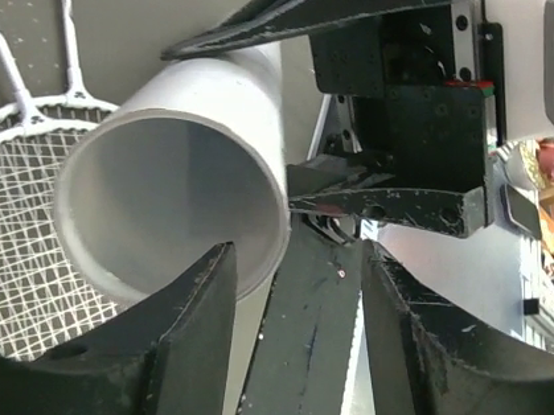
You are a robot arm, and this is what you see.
Prompt: Report the depth value at pixel (331, 329).
A: 237 millimeters B: 517 millimeters C: 1128 millimeters
Response: B: 517 millimeters

Prompt: How far away from the viewer does pixel (69, 300) sit?
A: 233 millimeters B: 347 millimeters C: 518 millimeters
Response: B: 347 millimeters

Prompt: Compare the depth of pixel (168, 164) and pixel (483, 329). Which is farther?
A: pixel (168, 164) B: pixel (483, 329)
Response: A: pixel (168, 164)

Prompt: How far away does pixel (159, 64) sit from the point where this was shot?
A: 455 millimeters B: 137 millimeters C: 250 millimeters D: 829 millimeters
Response: A: 455 millimeters

Prompt: From the camera, how far is pixel (147, 16)?
A: 239 millimeters B: 882 millimeters C: 1694 millimeters D: 459 millimeters
Response: D: 459 millimeters

Prompt: Tell me the distance between the camera and pixel (440, 290).
A: 7163 millimeters B: 3273 millimeters C: 683 millimeters D: 1495 millimeters
Response: C: 683 millimeters

